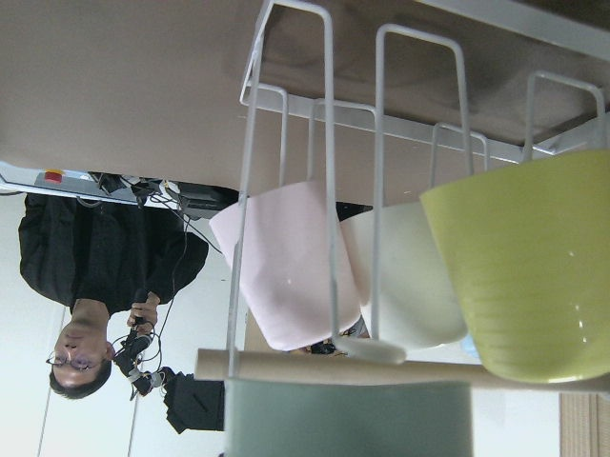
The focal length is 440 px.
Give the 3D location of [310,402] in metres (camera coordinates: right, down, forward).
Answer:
(0.001, 0.042, 0.109)

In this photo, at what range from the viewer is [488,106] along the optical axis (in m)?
0.288

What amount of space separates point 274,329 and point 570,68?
0.214 meters

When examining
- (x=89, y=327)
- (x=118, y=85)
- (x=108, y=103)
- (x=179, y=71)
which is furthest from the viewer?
(x=89, y=327)

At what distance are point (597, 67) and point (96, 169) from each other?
19.33 inches

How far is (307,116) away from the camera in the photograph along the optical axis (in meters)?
0.301

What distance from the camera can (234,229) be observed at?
23.4cm

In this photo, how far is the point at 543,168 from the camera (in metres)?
0.155

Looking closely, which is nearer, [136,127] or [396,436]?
[396,436]

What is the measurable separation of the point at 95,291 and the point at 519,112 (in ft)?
5.108

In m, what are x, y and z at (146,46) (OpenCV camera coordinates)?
(-0.092, -0.107, 0.256)

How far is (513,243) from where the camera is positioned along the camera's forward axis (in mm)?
164

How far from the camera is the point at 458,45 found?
0.745 ft

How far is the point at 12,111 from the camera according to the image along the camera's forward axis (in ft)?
1.209

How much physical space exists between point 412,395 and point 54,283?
65.98 inches

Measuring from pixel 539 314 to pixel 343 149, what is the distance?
9.98 inches

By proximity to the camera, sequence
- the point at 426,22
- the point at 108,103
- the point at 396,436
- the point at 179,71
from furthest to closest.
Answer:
1. the point at 108,103
2. the point at 179,71
3. the point at 426,22
4. the point at 396,436

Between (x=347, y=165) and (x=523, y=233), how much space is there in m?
0.277

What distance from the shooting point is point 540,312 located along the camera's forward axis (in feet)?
0.527

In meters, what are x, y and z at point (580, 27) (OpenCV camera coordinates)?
(0.125, -0.093, 0.201)

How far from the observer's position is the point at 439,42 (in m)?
0.218

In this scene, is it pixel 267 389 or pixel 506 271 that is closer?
pixel 267 389

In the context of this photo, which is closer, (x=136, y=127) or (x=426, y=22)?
(x=426, y=22)
